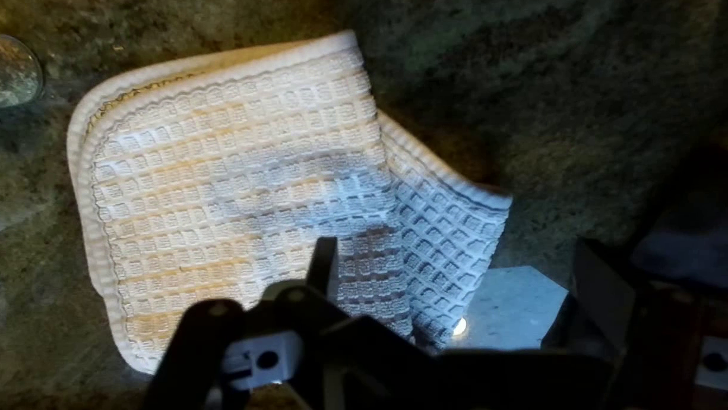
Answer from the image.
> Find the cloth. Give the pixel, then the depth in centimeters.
(x=241, y=195), 27.3 cm
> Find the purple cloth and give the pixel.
purple cloth not found
